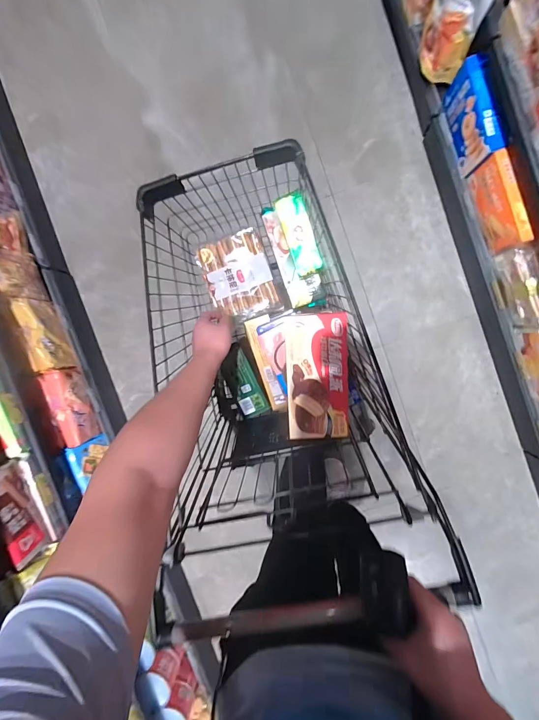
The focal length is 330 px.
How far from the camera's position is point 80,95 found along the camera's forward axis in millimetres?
1221

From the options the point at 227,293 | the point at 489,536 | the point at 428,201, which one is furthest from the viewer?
the point at 489,536

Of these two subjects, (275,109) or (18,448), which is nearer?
(18,448)

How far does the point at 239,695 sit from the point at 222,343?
503 millimetres

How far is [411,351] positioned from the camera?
1.241 m

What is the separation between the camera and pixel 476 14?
2.656 feet

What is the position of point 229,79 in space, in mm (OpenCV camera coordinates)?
(-145, -1028, 1228)

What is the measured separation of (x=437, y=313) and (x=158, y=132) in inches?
48.20

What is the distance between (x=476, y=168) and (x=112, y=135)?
1242 mm

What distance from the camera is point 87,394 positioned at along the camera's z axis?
46.49 inches

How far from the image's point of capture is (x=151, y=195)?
616 millimetres

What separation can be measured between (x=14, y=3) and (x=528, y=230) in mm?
1945

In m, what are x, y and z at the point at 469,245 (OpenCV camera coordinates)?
(0.667, -0.381, 1.114)

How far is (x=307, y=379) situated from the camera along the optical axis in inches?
25.13

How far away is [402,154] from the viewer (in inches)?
47.05

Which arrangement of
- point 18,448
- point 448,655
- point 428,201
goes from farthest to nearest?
point 428,201, point 18,448, point 448,655

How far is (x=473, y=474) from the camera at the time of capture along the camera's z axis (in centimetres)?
126.2

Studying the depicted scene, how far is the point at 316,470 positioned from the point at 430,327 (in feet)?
2.710

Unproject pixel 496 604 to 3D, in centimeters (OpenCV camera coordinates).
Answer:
(89.5, 95.9, 131.6)

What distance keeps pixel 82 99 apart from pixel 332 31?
35.97 inches

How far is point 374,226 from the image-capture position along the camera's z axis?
48.22 inches

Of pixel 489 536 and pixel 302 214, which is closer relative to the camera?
pixel 302 214

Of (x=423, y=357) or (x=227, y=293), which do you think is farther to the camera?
(x=423, y=357)
